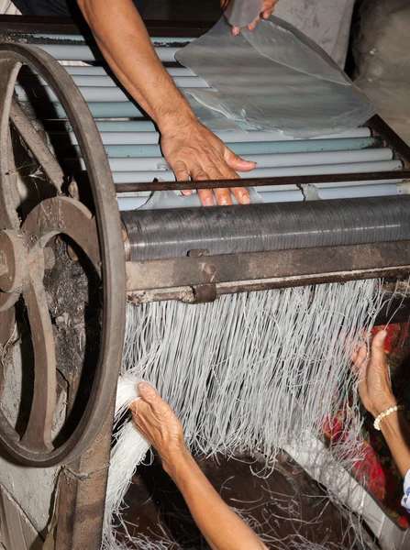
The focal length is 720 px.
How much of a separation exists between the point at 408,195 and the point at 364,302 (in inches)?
12.3

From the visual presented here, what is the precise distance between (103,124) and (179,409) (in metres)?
0.77

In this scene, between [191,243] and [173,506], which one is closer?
[191,243]

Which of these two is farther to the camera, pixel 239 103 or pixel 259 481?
pixel 259 481

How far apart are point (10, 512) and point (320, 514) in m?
1.18

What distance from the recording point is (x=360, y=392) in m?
2.24

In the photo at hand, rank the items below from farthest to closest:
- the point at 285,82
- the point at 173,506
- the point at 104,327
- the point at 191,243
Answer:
the point at 173,506
the point at 285,82
the point at 191,243
the point at 104,327

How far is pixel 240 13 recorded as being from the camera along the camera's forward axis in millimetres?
2191

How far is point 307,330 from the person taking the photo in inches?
71.2

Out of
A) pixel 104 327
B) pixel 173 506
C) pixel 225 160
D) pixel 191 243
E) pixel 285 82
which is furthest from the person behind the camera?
pixel 173 506

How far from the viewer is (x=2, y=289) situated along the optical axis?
1395 mm

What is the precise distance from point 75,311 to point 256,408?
82 cm

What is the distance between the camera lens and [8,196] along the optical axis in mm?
1463

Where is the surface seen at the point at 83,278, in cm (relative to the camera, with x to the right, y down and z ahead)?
(-23, 1, 136)

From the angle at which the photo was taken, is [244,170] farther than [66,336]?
Yes

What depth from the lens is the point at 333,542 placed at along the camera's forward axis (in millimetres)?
2670

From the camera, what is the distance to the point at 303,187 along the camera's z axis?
5.60ft

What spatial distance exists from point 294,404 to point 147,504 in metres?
0.89

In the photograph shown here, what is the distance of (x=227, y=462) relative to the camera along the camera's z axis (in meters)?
2.97

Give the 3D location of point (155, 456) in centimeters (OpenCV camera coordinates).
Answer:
(-20, 74, 291)

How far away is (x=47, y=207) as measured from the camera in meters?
1.30

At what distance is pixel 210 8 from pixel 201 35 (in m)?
3.89

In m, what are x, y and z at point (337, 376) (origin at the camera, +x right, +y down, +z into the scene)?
(0.38, 0.29, 2.05)
